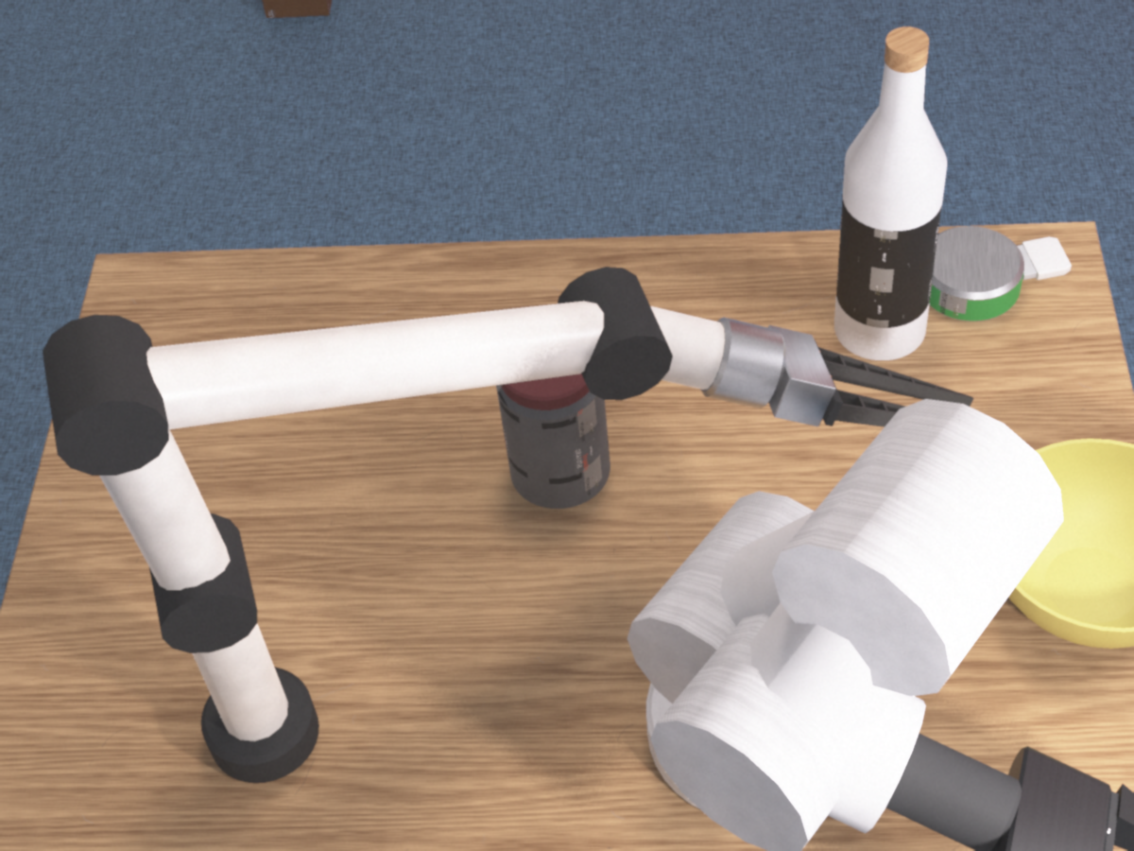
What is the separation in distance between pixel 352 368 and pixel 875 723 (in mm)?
365

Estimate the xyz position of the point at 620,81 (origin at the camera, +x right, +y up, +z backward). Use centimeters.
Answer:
(8.1, 51.9, -267.0)

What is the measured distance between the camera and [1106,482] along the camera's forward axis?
4.329 ft

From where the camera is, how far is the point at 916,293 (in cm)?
140.3

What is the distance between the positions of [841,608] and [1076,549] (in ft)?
1.492

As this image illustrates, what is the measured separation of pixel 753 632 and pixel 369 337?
0.286 meters

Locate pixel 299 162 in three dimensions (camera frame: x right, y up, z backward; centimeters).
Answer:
(-39.6, 38.9, -261.0)

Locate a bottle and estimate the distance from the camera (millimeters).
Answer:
(890, 213), 1327 millimeters

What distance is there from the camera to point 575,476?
135.1 centimetres

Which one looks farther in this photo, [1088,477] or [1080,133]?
[1080,133]

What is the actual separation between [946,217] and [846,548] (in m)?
1.630

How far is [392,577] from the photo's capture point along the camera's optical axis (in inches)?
53.44

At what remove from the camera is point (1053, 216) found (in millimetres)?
2428

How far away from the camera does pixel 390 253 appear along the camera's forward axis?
1.577 metres

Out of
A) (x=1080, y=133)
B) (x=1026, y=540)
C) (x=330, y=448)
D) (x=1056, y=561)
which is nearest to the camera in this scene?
(x=1026, y=540)

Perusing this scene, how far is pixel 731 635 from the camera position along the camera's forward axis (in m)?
1.048

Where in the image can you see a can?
(975,274)

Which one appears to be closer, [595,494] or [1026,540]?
[1026,540]

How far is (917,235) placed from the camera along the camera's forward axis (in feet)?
4.428
